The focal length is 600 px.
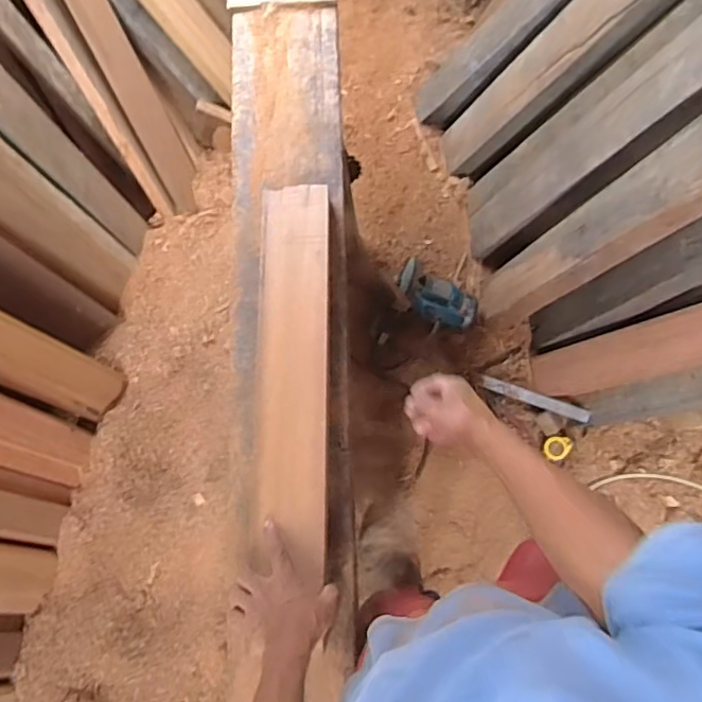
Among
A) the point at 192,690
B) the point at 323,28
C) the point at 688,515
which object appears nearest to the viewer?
the point at 192,690

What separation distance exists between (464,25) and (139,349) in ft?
4.498

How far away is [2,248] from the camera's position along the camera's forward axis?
3.283 feet

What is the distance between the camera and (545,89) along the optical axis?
1.284 m

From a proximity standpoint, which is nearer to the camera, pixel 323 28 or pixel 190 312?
pixel 323 28

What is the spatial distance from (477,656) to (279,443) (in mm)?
465

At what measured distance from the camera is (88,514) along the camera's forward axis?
105.5cm

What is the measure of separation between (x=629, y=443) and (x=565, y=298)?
16.06 inches

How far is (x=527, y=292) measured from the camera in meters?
1.340

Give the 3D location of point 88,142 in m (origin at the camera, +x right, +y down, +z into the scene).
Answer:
(-0.560, -0.445, 1.273)

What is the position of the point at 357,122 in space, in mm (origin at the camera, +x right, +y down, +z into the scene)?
(18, -610, 1591)

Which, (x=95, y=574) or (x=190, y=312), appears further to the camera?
(x=190, y=312)

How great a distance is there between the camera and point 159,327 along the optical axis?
1.248 metres

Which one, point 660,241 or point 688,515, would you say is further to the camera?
point 688,515

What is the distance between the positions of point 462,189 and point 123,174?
84.3 centimetres

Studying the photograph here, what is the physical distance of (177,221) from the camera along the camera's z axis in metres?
1.402

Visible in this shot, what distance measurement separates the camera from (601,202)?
1.102 metres

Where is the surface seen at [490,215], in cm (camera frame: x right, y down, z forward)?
(34.5, -33.4, 147.4)

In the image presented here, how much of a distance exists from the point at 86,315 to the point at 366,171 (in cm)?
79.9

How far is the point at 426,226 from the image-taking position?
158.7 centimetres

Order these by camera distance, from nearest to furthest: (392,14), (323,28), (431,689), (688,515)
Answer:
(431,689)
(323,28)
(688,515)
(392,14)

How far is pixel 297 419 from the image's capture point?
837 millimetres

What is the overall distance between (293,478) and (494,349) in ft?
2.717
